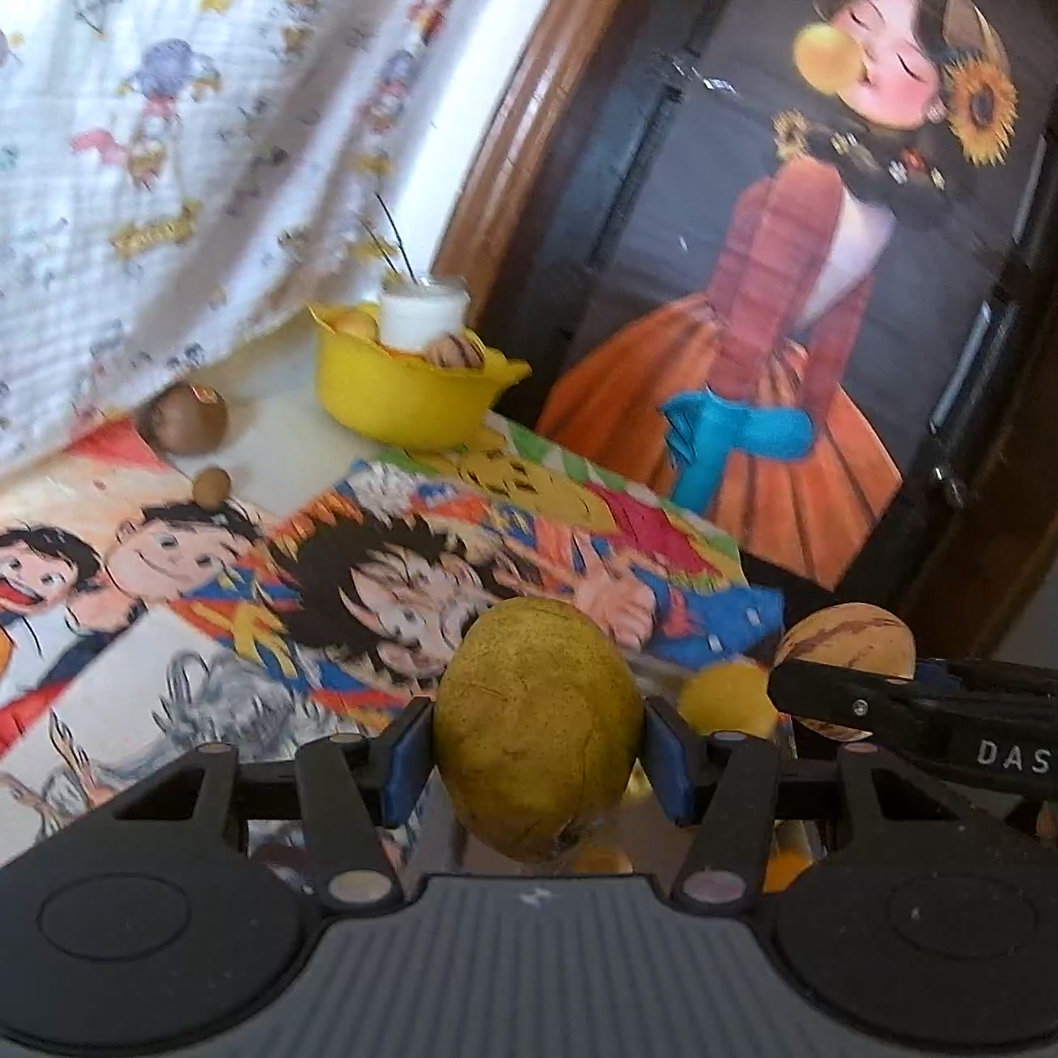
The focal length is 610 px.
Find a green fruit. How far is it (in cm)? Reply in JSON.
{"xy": [539, 725], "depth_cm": 11.7}
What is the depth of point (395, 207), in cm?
60.1
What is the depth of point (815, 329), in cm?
80.1
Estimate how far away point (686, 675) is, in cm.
37.9
